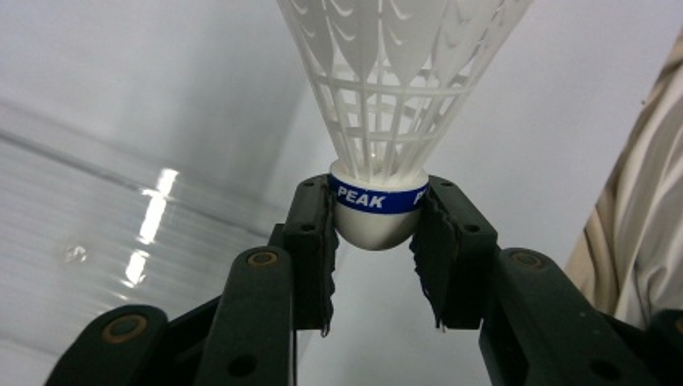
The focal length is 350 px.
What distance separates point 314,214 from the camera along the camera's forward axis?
0.271 ft

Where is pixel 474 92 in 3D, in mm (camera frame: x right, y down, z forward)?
(87, -66, 228)

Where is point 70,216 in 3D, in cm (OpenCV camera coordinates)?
(-17.5, 1.5, 22.3)

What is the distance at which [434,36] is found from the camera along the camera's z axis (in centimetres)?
6.0

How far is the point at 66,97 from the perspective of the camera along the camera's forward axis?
215 millimetres

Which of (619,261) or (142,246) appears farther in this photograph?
(619,261)

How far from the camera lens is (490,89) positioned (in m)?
0.228

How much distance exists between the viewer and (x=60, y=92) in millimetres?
215

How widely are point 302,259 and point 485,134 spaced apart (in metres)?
0.195

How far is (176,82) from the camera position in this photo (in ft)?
0.715

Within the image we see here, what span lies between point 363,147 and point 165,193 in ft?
0.616

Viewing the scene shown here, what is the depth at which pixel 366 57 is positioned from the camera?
0.065 metres

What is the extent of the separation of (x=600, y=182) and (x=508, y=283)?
9.03 inches

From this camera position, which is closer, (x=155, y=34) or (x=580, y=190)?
(x=155, y=34)

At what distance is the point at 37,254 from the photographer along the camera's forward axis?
22.5 cm

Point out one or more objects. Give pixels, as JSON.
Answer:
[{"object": "white plastic shuttlecock", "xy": [387, 145]}]

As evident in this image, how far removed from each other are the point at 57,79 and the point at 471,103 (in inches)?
10.27

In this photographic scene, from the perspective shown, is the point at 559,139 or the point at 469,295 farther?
the point at 559,139
